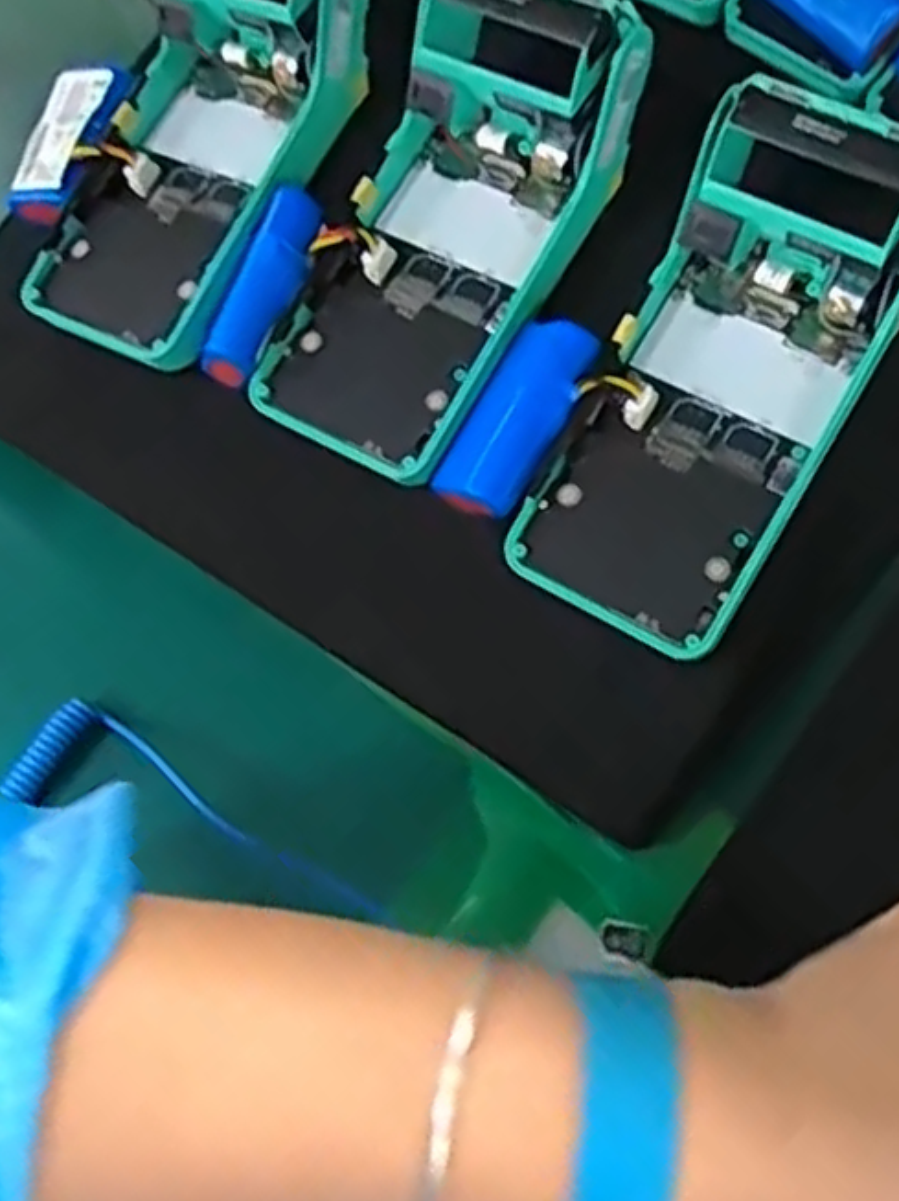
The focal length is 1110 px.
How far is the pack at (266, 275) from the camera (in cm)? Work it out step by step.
Edge pixels: (308, 194), (221, 383)
True span ≈ 7.3 cm
Span in pixels = √((308 - 221)² + (383 - 194)²) = 208 px
Distance = focal length · true span / span in pixels = 1110 · 7.3 / 208 = 39.0 cm
